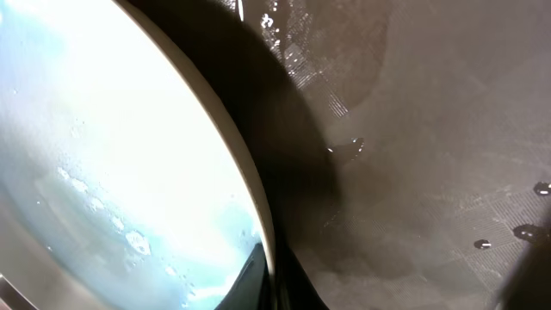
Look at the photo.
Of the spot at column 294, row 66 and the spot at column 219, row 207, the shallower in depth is the spot at column 294, row 66.
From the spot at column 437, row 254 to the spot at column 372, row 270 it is 20 millimeters.
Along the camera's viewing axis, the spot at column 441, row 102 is 63 millimeters out.
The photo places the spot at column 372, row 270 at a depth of 89 millimeters.
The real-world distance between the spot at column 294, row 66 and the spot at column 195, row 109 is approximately 31 millimeters.
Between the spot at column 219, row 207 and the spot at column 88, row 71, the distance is 63 millimeters.
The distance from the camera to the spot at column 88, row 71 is 92 millimeters.
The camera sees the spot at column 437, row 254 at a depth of 78 millimeters.
